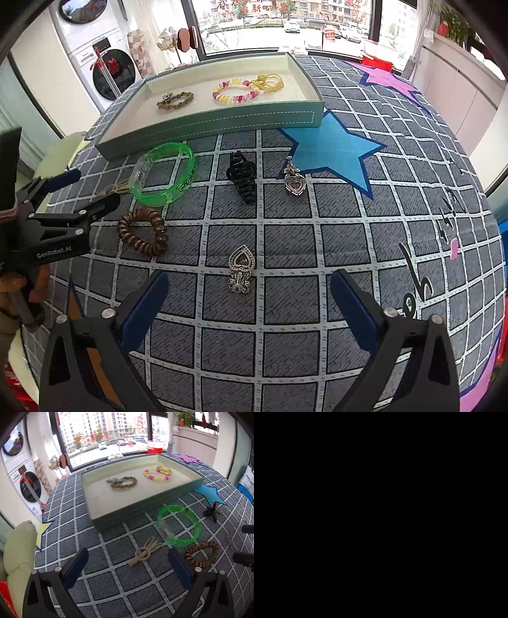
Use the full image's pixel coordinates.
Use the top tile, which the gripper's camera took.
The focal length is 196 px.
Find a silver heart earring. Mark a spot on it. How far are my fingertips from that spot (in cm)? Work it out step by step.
Where the fingertips would meet: pixel (250, 270), depth: about 12.9 cm
Silver heart earring: pixel (240, 269), depth: about 13.0 cm
Forward = object depth - fingertip depth = 13.0 - 12.9 = 0.1 cm
Right of the fingertips: about -0.7 cm
Down from the fingertips: about 0.0 cm
Straight-line distance = sqrt(forward^2 + right^2 + down^2) = sqrt(0.1^2 + (-0.7)^2 + 0.0^2) = 0.7 cm
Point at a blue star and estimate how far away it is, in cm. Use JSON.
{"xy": [329, 148], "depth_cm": 17.6}
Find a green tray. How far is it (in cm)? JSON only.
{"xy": [206, 126], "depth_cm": 19.0}
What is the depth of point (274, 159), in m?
0.177
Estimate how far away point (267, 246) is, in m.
0.139
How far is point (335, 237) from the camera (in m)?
0.135
